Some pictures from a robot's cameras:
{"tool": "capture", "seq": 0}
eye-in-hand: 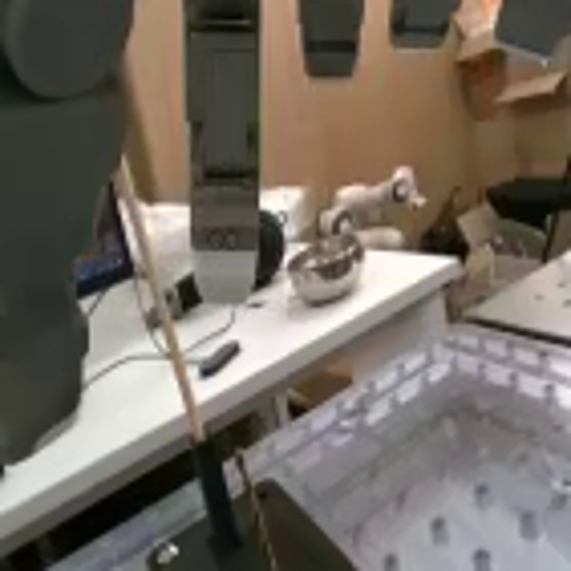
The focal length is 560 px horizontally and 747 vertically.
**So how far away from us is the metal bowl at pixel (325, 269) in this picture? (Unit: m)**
0.78 m.

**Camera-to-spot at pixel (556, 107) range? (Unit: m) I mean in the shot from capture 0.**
2.78 m.

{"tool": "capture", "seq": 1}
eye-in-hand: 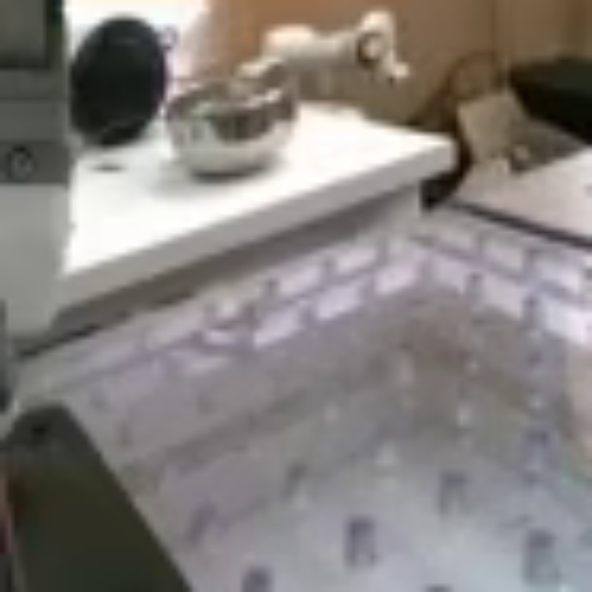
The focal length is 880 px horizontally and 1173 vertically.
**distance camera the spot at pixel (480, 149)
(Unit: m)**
2.70 m.

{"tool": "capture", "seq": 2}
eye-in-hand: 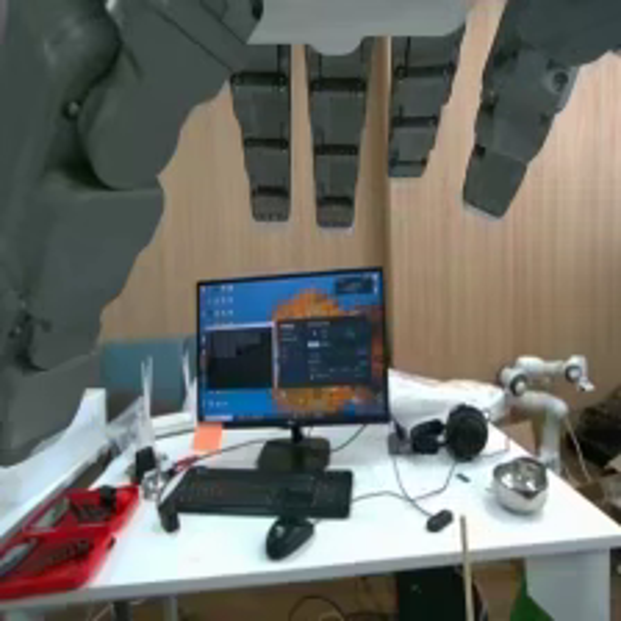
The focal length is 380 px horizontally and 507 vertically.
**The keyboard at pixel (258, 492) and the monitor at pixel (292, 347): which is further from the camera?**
The monitor.

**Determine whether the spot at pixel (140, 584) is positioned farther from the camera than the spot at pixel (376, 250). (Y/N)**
N.

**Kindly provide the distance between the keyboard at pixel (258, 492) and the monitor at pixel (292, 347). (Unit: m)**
0.31 m.

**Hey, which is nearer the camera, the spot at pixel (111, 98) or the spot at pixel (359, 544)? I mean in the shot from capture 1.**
The spot at pixel (359, 544).

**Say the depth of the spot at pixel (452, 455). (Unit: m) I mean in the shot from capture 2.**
1.04 m.

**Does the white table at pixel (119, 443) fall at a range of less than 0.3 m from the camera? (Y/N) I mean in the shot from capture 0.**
N.

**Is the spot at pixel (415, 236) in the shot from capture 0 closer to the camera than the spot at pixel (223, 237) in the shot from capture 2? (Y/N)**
N.

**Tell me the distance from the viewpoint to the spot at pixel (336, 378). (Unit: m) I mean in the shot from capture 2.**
1.06 m.

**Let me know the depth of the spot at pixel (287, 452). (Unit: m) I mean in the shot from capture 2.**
1.09 m.

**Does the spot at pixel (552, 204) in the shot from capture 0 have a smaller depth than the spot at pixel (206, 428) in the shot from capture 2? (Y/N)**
N.

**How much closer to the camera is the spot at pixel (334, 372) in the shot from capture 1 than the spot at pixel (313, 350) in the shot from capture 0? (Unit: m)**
0.42 m.

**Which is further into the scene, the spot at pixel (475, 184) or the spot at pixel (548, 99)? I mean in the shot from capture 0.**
The spot at pixel (475, 184).

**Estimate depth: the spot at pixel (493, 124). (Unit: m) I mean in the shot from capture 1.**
2.68 m.

